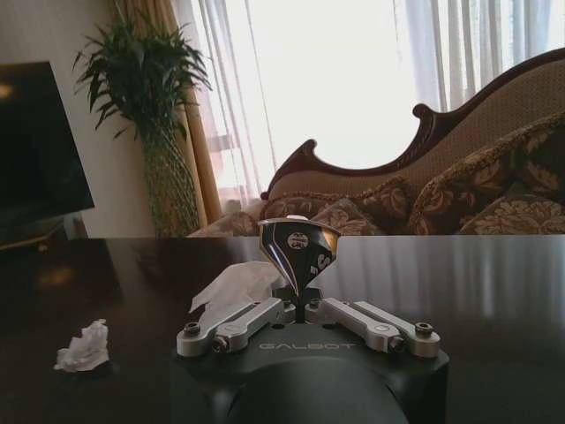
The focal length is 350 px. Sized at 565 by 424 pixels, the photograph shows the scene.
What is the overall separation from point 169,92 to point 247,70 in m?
0.677

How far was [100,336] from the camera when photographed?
12.42 inches

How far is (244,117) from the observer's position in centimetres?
255.4

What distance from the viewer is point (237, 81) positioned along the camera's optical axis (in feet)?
8.152

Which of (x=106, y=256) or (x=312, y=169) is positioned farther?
(x=312, y=169)

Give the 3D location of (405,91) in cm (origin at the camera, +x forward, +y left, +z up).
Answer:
(202.0, -74.4, 72.4)

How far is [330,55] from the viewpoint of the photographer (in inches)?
84.44

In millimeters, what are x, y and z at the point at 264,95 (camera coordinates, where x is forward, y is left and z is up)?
(2419, 101, 833)

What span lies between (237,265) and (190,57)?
2.098 meters

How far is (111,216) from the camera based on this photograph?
2638mm

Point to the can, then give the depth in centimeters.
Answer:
(298,249), 22.8 centimeters

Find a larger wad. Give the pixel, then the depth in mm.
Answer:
(237, 283), 340 mm

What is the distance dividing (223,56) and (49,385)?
2.553 meters

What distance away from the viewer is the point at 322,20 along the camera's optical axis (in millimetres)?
2109

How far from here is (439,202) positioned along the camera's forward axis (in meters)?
1.289

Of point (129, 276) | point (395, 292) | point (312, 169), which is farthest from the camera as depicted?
point (312, 169)

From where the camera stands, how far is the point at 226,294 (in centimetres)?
33.0

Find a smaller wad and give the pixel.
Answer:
[84,347]

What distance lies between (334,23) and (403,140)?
0.827m

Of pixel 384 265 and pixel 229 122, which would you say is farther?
pixel 229 122
